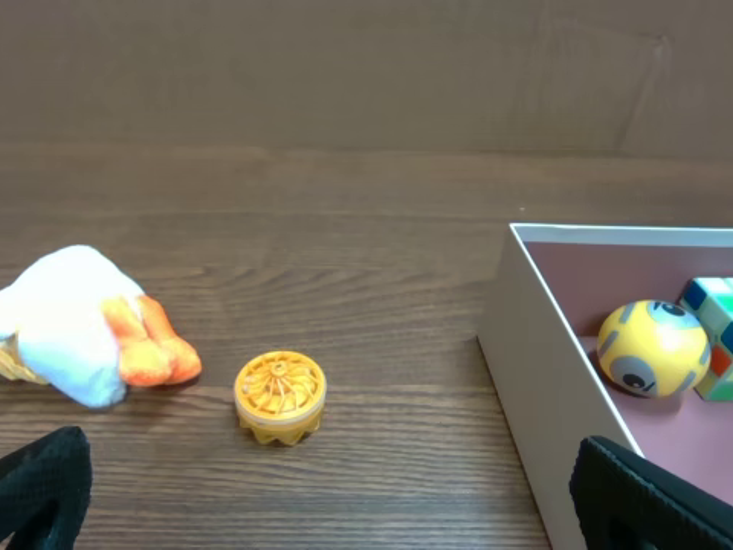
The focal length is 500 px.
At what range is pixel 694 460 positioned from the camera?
0.29 m

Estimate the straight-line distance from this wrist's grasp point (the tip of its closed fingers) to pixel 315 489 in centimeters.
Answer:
17.5

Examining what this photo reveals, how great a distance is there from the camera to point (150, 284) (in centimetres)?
37.0

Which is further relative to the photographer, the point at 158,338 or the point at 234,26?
the point at 234,26

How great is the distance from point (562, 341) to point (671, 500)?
16.9cm

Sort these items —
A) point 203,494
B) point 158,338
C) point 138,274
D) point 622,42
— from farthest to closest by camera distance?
point 622,42 > point 138,274 > point 158,338 > point 203,494

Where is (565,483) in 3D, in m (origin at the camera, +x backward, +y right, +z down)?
(-0.225, 0.089, 0.093)

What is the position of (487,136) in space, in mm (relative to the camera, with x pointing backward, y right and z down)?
(-612, 146, -168)

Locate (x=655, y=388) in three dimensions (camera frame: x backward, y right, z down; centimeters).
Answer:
(-29.3, 16.5, 6.5)

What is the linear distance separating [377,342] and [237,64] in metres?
0.37

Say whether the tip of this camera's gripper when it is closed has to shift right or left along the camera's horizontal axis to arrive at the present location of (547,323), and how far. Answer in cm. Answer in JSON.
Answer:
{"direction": "right", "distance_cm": 9.5}

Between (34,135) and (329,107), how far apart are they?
353mm

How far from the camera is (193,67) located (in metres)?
0.54

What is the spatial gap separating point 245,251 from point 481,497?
263 mm

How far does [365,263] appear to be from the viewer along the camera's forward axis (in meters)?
0.41

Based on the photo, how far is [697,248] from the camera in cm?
32.1

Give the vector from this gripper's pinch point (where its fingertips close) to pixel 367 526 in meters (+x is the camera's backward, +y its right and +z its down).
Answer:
(-0.145, 0.007, 0.088)

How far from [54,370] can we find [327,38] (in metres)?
0.43

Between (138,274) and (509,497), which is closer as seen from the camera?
(509,497)

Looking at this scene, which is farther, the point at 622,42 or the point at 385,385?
the point at 622,42

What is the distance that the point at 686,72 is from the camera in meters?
0.58

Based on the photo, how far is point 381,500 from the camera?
0.823ft

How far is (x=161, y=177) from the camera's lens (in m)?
0.51

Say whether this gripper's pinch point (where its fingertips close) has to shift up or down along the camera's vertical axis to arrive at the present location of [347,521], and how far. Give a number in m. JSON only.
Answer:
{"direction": "down", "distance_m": 0.086}

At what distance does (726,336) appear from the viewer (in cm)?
30.4

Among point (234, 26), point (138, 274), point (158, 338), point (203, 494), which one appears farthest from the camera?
point (234, 26)

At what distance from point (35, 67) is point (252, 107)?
0.784 ft
